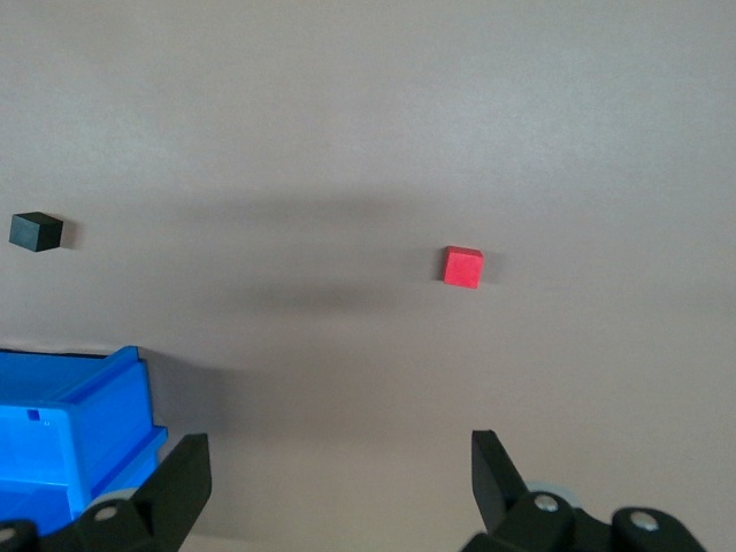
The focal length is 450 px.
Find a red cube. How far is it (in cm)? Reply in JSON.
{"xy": [464, 263], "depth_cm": 46.2}
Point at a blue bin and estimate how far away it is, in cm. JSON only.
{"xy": [81, 437], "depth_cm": 44.5}
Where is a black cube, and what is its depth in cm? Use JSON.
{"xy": [35, 230], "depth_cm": 51.1}
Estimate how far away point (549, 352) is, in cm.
50.5
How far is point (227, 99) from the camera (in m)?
0.478
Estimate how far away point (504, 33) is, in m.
0.425
